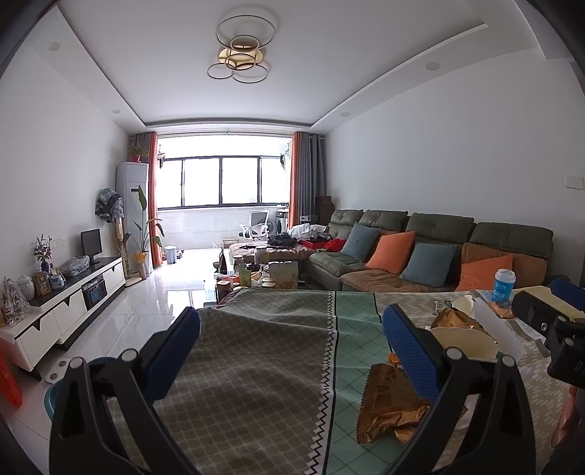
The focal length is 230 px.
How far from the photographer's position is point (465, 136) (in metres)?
1.387

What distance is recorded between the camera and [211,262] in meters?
3.705

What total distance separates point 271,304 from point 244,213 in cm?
477.4

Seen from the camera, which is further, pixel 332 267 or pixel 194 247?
pixel 194 247

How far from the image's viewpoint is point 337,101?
267.4cm

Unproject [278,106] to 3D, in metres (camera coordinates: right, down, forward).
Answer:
(-0.221, -1.991, 2.847)

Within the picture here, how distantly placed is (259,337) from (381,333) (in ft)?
0.632

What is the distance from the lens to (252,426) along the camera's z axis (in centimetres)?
15.9

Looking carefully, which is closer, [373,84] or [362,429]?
[362,429]

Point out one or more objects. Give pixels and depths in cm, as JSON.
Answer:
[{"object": "crumpled gold wrapper", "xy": [391, 402], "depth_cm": 14.2}]

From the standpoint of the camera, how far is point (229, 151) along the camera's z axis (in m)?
4.668

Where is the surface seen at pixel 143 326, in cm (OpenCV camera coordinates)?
(-129.5, 72.1, 153.2)

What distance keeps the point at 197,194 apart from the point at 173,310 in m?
3.464

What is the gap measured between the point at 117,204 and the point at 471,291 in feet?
11.344

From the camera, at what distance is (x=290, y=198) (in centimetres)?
400.5

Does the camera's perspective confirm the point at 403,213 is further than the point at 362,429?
Yes

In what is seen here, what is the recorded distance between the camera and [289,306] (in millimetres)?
425

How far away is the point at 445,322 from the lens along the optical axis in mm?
209
